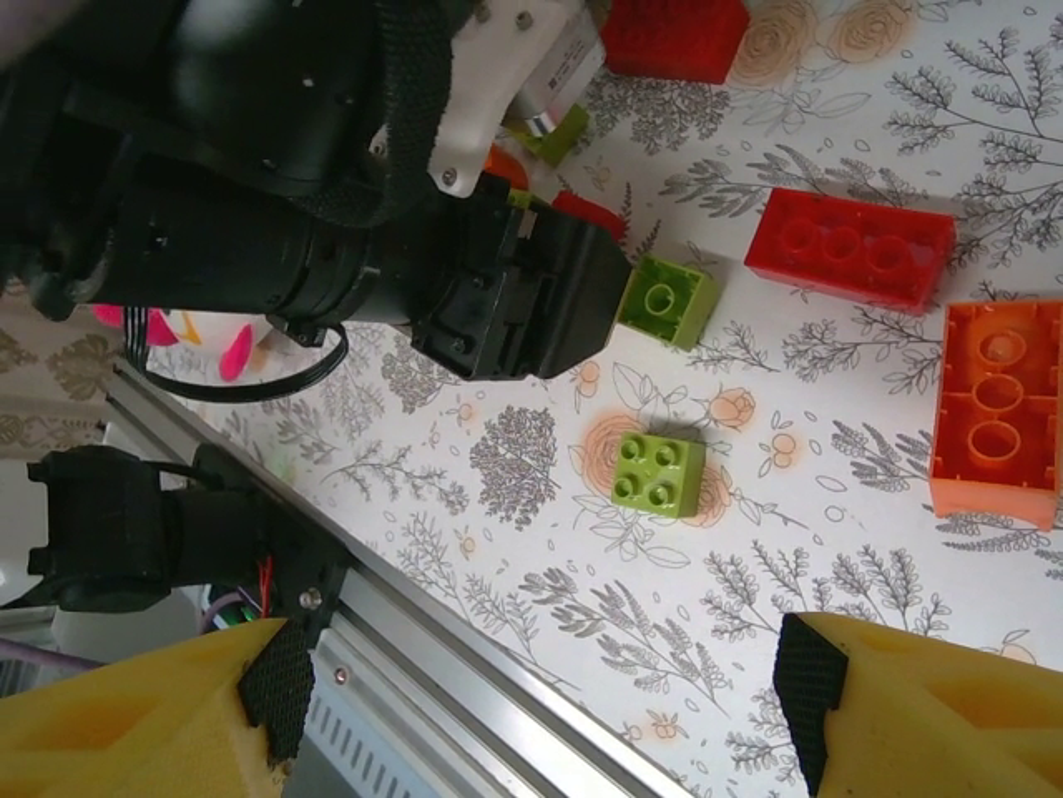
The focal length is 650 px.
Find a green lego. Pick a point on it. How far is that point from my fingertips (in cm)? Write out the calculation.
Where the fingertips would meet: at (544, 645), depth ≈ 9.3 cm
Green lego: at (660, 472), depth ≈ 26.7 cm
Ahead = object depth - fingertip depth = 26.7 - 9.3 = 17.4 cm
Right of the fingertips ≈ 5.0 cm
Down from the fingertips ≈ -0.5 cm
Total distance = √(ahead² + right² + down²) = √(17.4² + 5.0² + (-0.5)²) = 18.1 cm
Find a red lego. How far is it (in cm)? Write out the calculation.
Pixel: (852, 250)
Edge pixels: (756, 232), (947, 267)
Size in pixels = √((947 - 756)² + (267 - 232)²) = 194 px
Physical size ≈ 6.6 cm
Distance = focal length × physical size / size in pixels = 650 × 6.6 / 194 = 22.1 cm
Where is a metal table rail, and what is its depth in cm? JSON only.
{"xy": [482, 664], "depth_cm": 33.3}
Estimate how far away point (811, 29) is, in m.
0.271
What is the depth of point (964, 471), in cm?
19.4
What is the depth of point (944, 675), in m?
0.071
